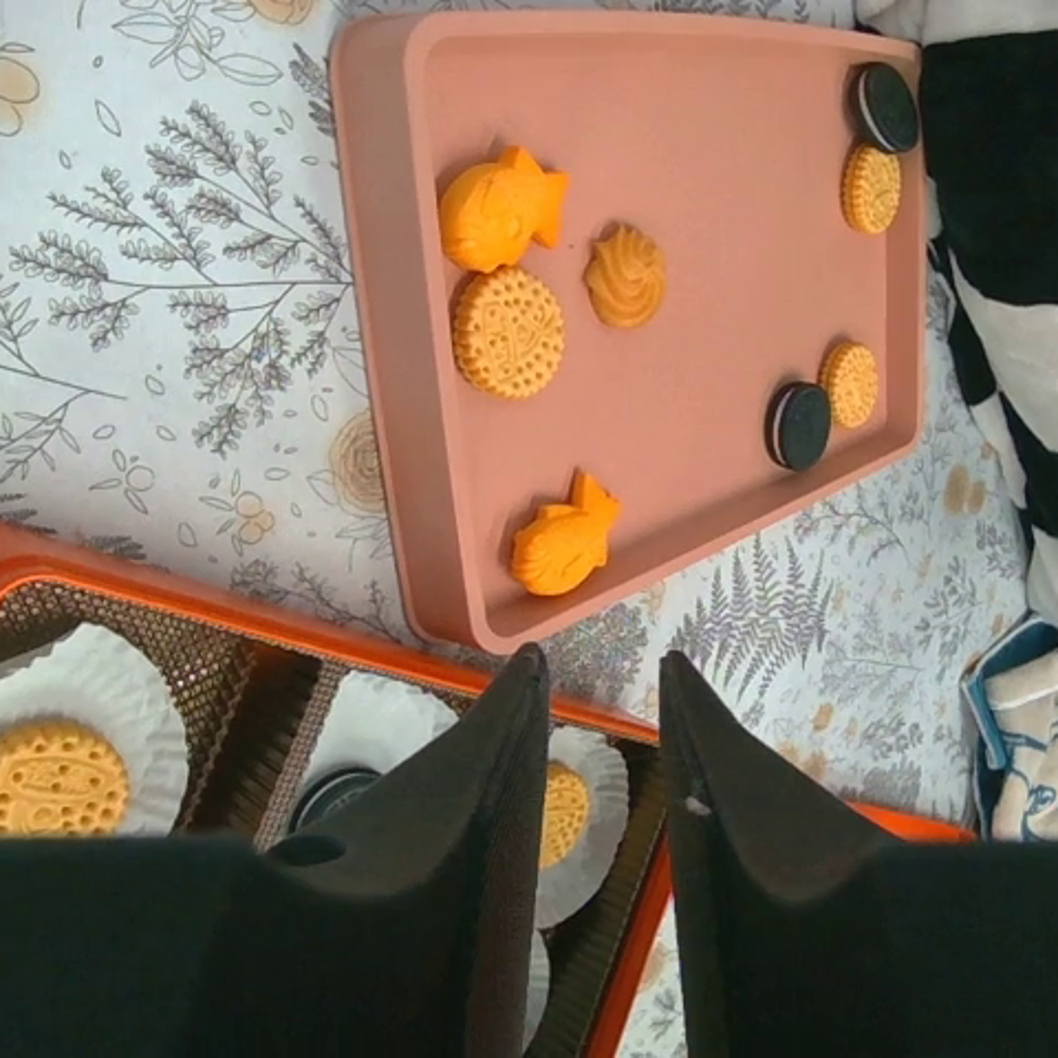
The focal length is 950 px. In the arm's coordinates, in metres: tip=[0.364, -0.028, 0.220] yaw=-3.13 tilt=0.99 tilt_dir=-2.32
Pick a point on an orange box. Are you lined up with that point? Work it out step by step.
Orange box: at (7, 585)
Spot straight below the gripper: (117, 494)
Offset right in the image: about -0.045 m
Offset up in the image: about -0.009 m
Image right, in the arm's axes = (cos(yaw), sin(yaw)) = (cos(-3.13), sin(-3.13)) = (-1.000, -0.012)
Image up, in the arm's axes = (-sin(yaw), cos(yaw)) = (0.012, -1.000)
Move = offset right * image right + offset up * image up = -0.045 * (-1.000, -0.012) + (-0.009) * (0.012, -1.000) = (0.045, 0.010) m
Goal = tip + move = (0.364, -0.028) + (0.045, 0.010) = (0.409, -0.018) m
Distance to move = sqrt(0.045^2 + 0.010^2) = 0.046 m
Lined up (within 0.02 m)? 0.046 >= 0.02, so no
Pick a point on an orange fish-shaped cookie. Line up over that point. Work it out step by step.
Orange fish-shaped cookie: at (501, 203)
Spot straight below the gripper: (117, 494)
Offset right in the image: about 0.123 m
Offset up in the image: about 0.094 m
Image right, in the arm's axes = (cos(yaw), sin(yaw)) = (cos(-3.13), sin(-3.13)) = (-1.000, -0.012)
Image up, in the arm's axes = (-sin(yaw), cos(yaw)) = (0.012, -1.000)
Move = offset right * image right + offset up * image up = 0.123 * (-1.000, -0.012) + 0.094 * (0.012, -1.000) = (-0.122, -0.095) m
Goal = tip + move = (0.364, -0.028) + (-0.122, -0.095) = (0.242, -0.123) m
Distance to move = sqrt((-0.122)^2 + (-0.095)^2) = 0.155 m
Lined up before the move (within 0.02 m)? 0.155 >= 0.02, so no
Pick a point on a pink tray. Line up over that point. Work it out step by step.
Pink tray: at (682, 109)
Spot straight below the gripper: (117, 494)
Offset right in the image: about 0.236 m
Offset up in the image: about 0.144 m
Image right, in the arm's axes = (cos(yaw), sin(yaw)) = (cos(-3.13), sin(-3.13)) = (-1.000, -0.012)
Image up, in the arm's axes = (-sin(yaw), cos(yaw)) = (0.012, -1.000)
Move = offset right * image right + offset up * image up = 0.236 * (-1.000, -0.012) + 0.144 * (0.012, -1.000) = (-0.234, -0.147) m
Goal = tip + move = (0.364, -0.028) + (-0.234, -0.147) = (0.130, -0.175) m
Distance to move = sqrt((-0.234)^2 + (-0.147)^2) = 0.276 m
Lined up before the move (within 0.02 m)? 0.276 >= 0.02, so no
